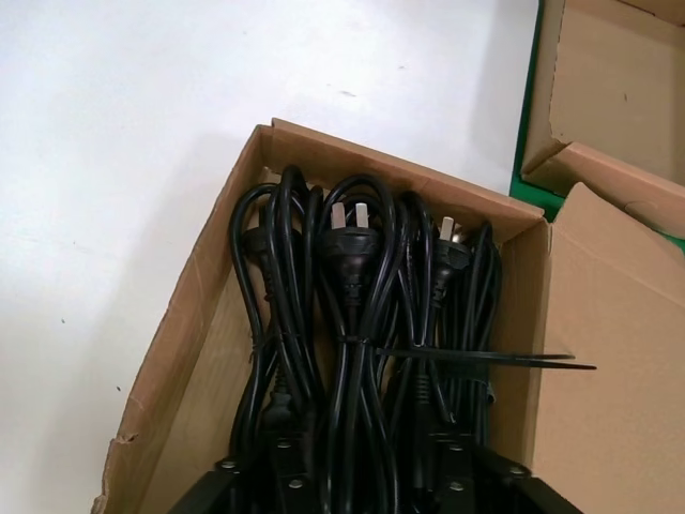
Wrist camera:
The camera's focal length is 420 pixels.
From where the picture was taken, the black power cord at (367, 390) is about 22 centimetres away.
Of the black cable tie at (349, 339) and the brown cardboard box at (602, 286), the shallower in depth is the black cable tie.
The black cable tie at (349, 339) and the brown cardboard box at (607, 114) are 32 centimetres apart.
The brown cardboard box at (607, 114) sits 37 centimetres from the camera.
